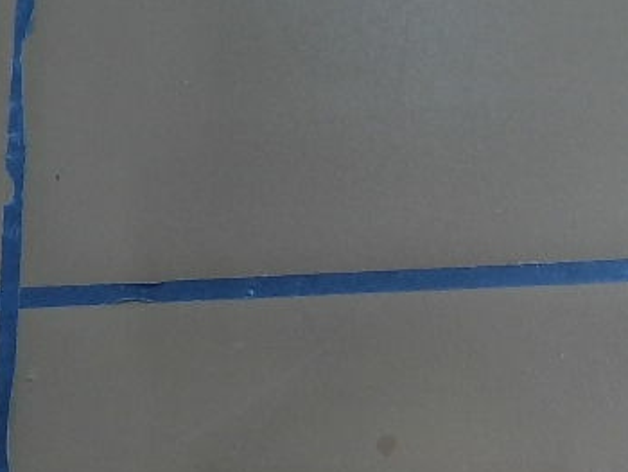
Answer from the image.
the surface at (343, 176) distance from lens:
15 in
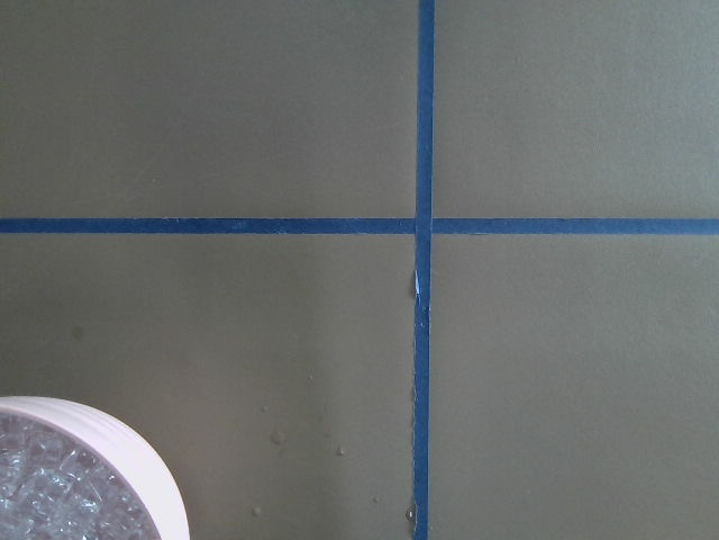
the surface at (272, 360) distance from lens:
14 in
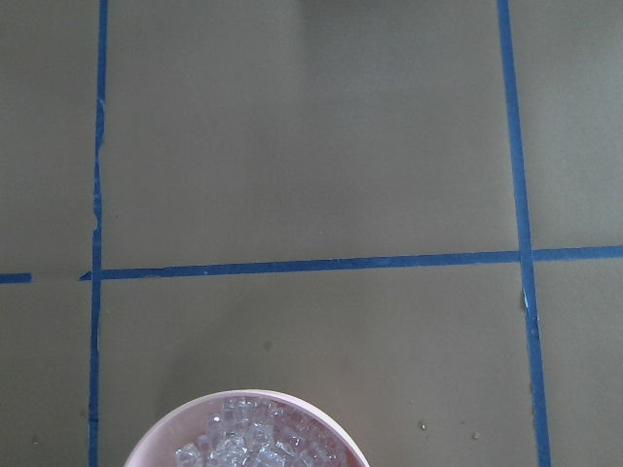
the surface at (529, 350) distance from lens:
15 in
